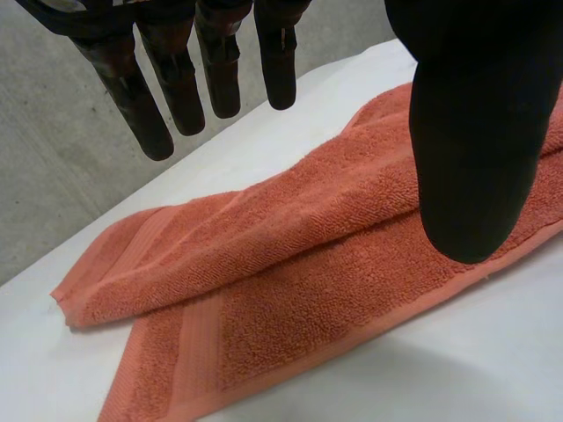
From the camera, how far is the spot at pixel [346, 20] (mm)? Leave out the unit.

1015

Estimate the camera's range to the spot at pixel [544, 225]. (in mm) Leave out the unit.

170

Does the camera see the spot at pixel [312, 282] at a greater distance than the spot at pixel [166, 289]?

No.

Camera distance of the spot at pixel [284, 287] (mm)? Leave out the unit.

217

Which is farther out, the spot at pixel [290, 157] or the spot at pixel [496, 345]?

spot at pixel [290, 157]

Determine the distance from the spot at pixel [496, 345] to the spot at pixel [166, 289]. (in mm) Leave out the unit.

204

